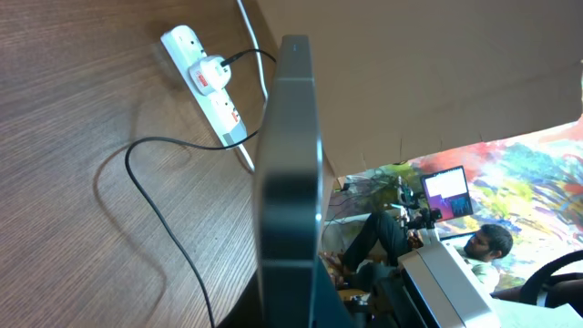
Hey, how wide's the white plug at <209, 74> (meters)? around 0.056 metres
